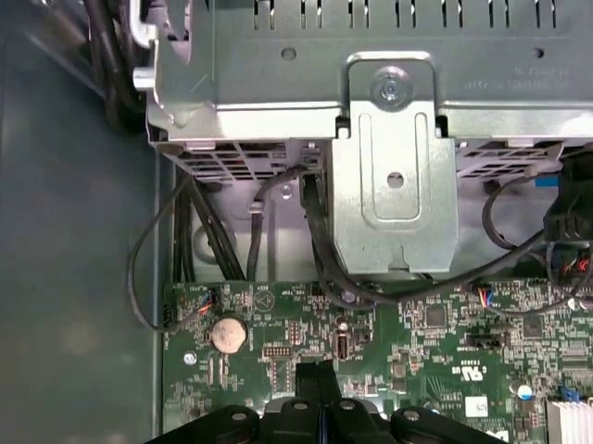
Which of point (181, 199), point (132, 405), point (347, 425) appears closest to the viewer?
point (347, 425)

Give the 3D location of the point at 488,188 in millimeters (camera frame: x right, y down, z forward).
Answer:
(127, -25, 239)

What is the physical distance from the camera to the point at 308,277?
0.766 feet

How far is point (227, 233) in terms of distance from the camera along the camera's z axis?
0.782 feet

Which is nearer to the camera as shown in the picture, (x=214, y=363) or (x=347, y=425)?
(x=347, y=425)

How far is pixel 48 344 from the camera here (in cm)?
12.2

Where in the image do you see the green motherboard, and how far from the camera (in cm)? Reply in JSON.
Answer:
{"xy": [416, 319], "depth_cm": 21.8}

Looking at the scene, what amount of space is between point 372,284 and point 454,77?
0.121m

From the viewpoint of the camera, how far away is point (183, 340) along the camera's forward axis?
0.218 m

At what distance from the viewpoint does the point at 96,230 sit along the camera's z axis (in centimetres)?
15.4

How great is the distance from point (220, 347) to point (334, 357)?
6.7 cm

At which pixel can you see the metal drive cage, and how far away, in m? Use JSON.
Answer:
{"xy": [395, 185], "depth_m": 0.143}

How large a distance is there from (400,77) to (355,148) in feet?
0.112

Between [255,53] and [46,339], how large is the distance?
0.128 m

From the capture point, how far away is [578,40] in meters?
0.145

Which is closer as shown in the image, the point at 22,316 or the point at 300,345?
the point at 22,316

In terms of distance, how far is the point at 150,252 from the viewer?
208 millimetres

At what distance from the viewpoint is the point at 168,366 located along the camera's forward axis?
217 mm

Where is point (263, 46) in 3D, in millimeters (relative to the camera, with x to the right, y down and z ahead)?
(-12, -71, 146)
